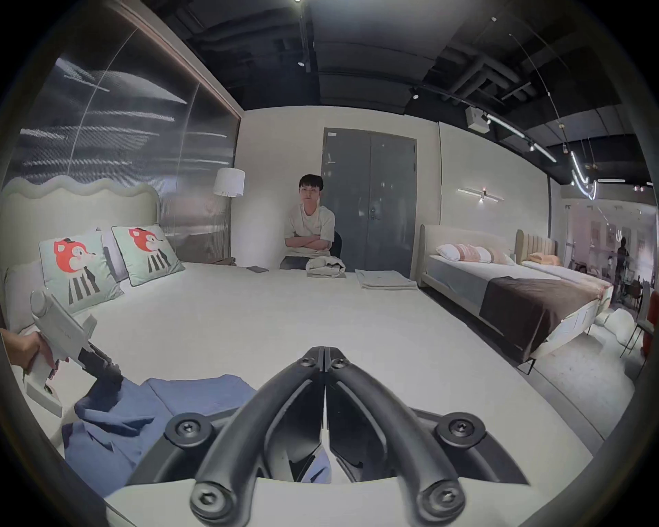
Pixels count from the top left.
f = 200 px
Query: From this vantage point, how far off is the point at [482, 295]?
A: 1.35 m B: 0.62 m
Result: A
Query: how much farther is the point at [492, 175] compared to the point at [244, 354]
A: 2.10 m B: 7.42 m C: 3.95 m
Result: A
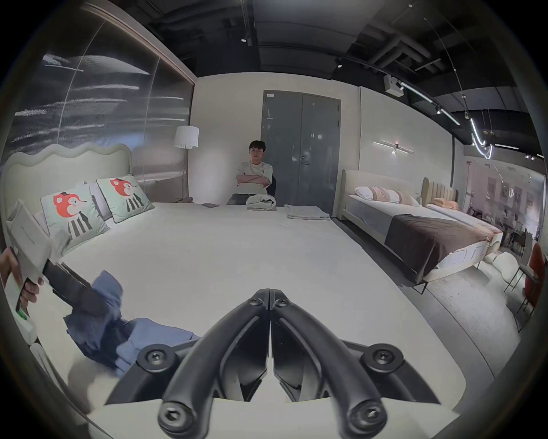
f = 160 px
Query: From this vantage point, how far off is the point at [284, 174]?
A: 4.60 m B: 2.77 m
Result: B
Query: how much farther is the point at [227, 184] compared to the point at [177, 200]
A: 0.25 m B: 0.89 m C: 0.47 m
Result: B
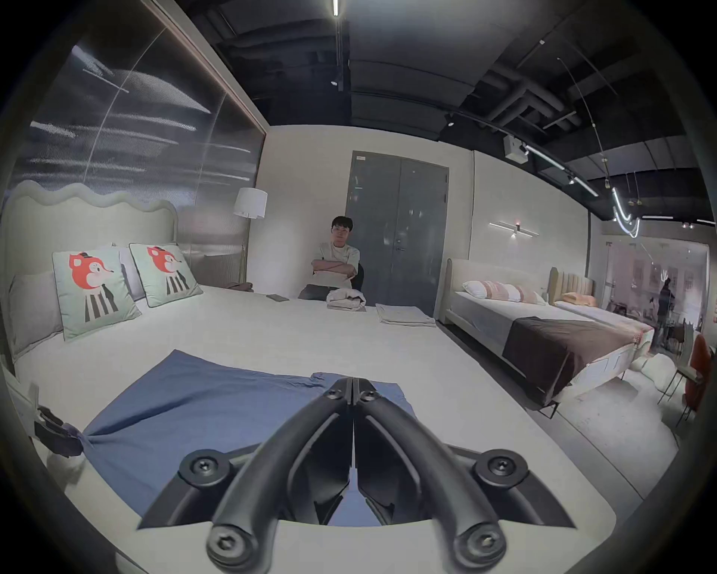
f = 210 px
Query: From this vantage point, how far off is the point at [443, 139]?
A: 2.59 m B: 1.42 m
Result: A
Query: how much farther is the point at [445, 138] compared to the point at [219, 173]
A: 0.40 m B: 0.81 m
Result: B
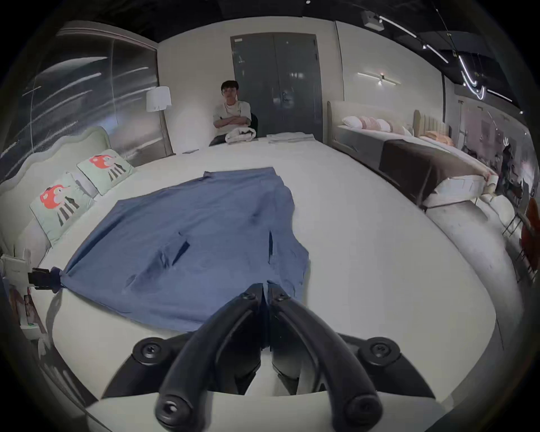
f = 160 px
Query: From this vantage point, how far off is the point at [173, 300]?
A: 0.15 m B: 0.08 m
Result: A
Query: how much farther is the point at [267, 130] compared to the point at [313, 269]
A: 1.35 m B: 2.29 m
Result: B
